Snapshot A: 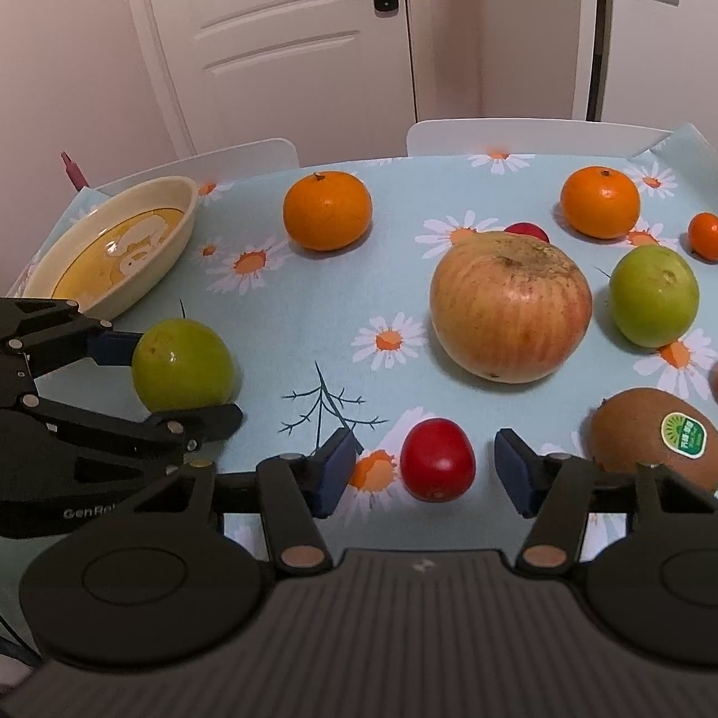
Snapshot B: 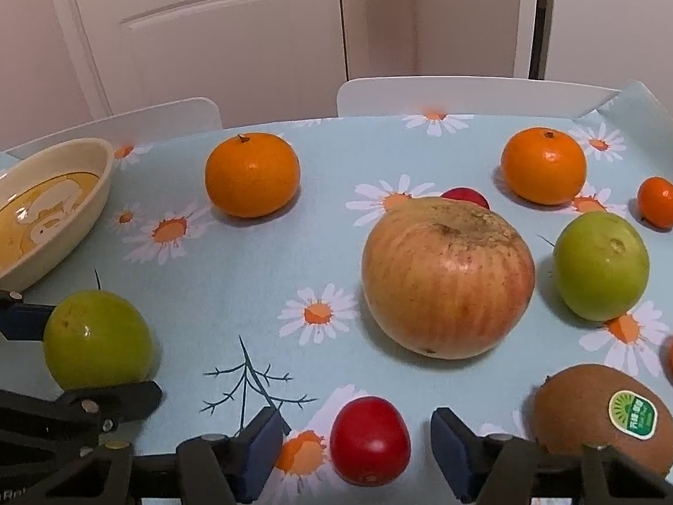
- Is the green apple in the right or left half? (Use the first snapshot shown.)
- right
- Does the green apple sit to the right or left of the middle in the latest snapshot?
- right
